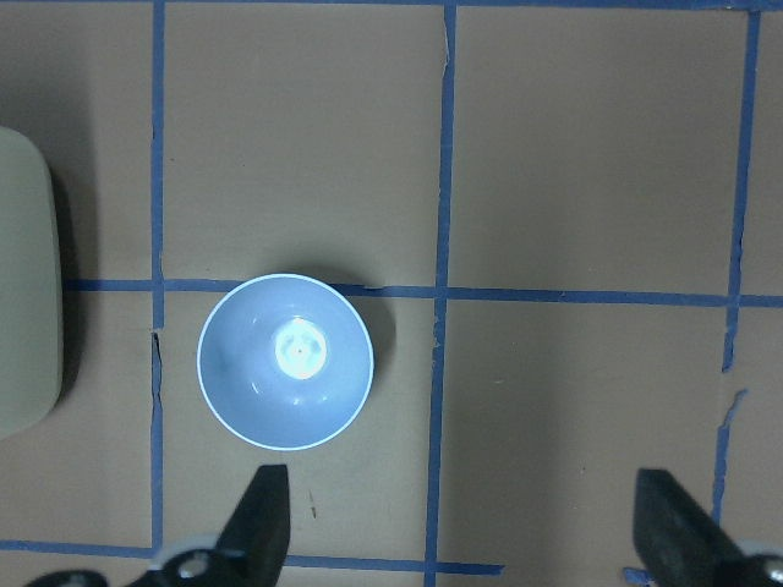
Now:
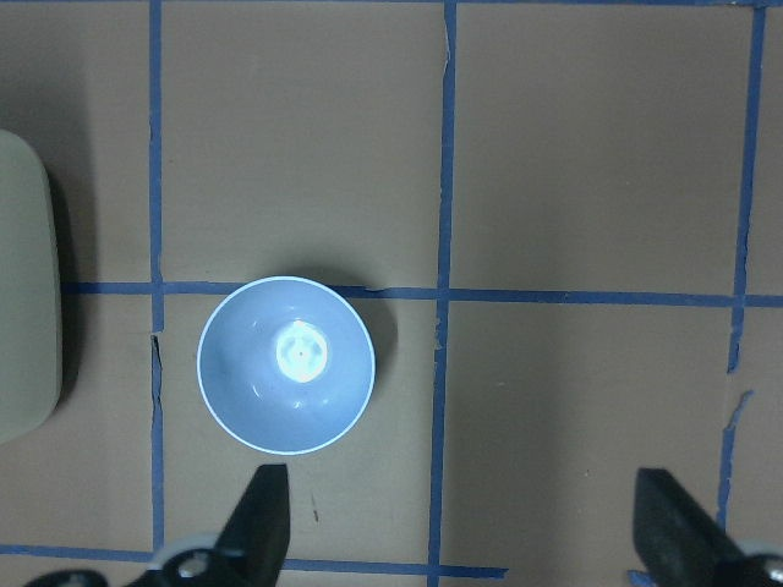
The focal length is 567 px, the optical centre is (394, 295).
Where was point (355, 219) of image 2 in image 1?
[354, 218]
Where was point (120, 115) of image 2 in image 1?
[122, 114]
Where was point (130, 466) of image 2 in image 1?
[129, 462]
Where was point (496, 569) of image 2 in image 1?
[492, 566]
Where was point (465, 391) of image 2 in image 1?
[463, 389]
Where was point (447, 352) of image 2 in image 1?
[445, 350]
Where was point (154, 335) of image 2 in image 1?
[155, 332]
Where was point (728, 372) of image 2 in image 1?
[723, 371]
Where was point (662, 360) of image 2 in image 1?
[658, 359]
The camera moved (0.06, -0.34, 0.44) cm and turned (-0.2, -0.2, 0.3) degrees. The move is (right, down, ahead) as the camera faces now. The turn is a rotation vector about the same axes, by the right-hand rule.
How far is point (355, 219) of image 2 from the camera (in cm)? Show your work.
Match in image 1: (354, 218)
Lens distortion: small
With the camera's turn undone = (354, 218) rotated by (0.2, 0.2, -0.3) degrees = (356, 216)
Shift in y = 216 - 219 = -3 px, too small to triangulate
Depth ≈ 47.5 cm
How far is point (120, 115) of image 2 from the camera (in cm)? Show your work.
Match in image 1: (122, 114)
Lens distortion: small
With the camera's turn undone = (122, 114) rotated by (0.2, 0.2, -0.3) degrees = (123, 114)
Shift in x = 123 - 120 = 3 px, too small to triangulate
Depth ≈ 47.4 cm
